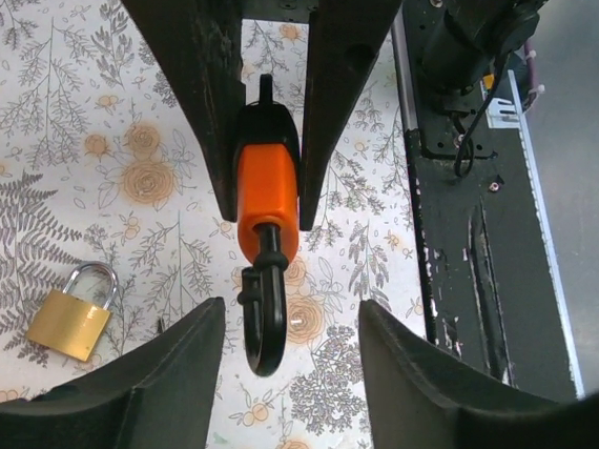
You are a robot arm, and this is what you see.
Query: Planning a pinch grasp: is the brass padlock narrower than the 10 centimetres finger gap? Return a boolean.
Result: true
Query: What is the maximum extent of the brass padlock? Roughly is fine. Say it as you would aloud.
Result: seven centimetres
